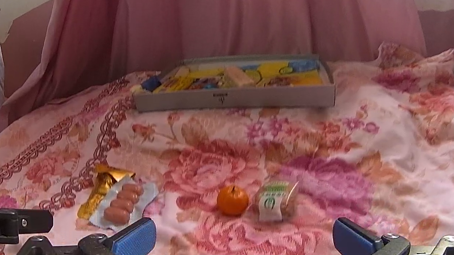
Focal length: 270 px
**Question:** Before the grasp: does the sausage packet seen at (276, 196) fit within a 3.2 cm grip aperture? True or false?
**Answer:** False.

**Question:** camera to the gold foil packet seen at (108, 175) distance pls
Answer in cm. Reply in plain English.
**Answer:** From the lens, the gold foil packet seen at (108, 175) is about 34.7 cm away.

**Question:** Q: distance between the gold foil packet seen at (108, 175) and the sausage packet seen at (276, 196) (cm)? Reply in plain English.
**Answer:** The distance separating the gold foil packet seen at (108, 175) and the sausage packet seen at (276, 196) is roughly 23.3 cm.

